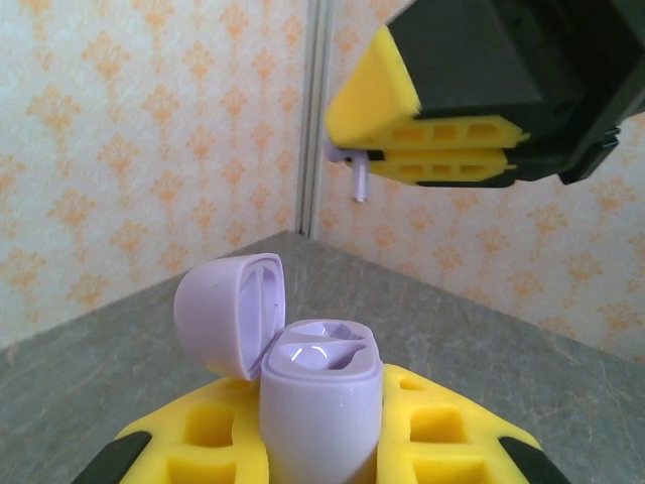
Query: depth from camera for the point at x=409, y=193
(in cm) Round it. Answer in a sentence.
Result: The z-distance from the camera to the point at x=409, y=193 is 77 cm.
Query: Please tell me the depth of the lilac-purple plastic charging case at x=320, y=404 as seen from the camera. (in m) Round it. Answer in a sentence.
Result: The z-distance from the camera to the lilac-purple plastic charging case at x=320, y=404 is 0.06 m.
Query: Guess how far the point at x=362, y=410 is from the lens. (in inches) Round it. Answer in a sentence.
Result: The point at x=362, y=410 lies at roughly 2 in from the camera.
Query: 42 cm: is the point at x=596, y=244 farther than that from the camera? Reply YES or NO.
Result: YES.
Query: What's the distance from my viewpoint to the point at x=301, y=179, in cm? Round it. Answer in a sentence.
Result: The point at x=301, y=179 sits 89 cm from the camera.
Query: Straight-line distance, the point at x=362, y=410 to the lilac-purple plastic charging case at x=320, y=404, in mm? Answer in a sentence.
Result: As the crow flies, the point at x=362, y=410 to the lilac-purple plastic charging case at x=320, y=404 is 7 mm.
